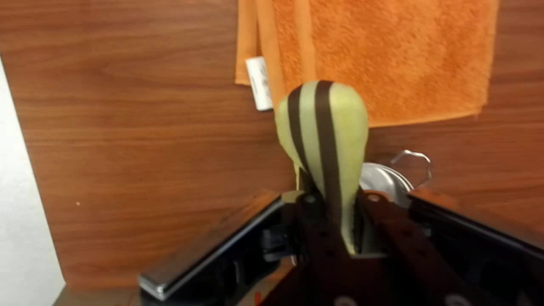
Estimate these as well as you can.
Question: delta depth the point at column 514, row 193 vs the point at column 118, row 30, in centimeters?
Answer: Looks like 5.0 cm.

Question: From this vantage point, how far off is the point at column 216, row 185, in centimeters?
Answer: The camera is 28.6 cm from the point at column 216, row 185.

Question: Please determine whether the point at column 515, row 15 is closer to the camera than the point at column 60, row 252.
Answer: yes

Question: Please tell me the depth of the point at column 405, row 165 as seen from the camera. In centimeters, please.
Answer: It's 28.1 cm away.

